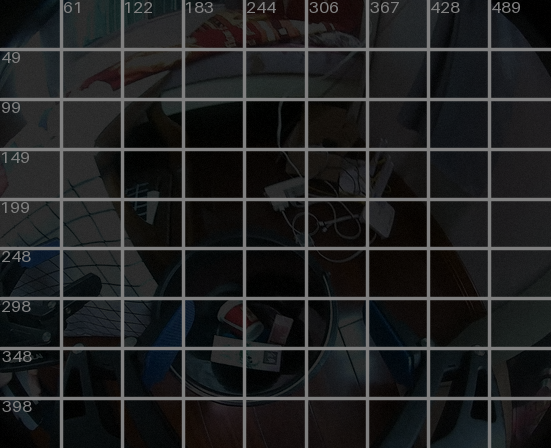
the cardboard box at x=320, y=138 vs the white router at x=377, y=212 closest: the white router
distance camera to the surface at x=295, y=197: 0.676 meters
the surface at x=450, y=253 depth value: 0.522 meters
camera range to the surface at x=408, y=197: 0.669 meters
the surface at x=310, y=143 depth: 0.858 meters
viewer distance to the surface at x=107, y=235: 0.177 meters
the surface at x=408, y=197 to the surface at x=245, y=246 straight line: 0.658 meters
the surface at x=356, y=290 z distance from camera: 0.522 meters
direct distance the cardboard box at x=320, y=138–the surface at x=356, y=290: 0.660 meters
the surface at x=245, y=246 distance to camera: 0.324 meters
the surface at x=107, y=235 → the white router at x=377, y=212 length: 0.682 meters
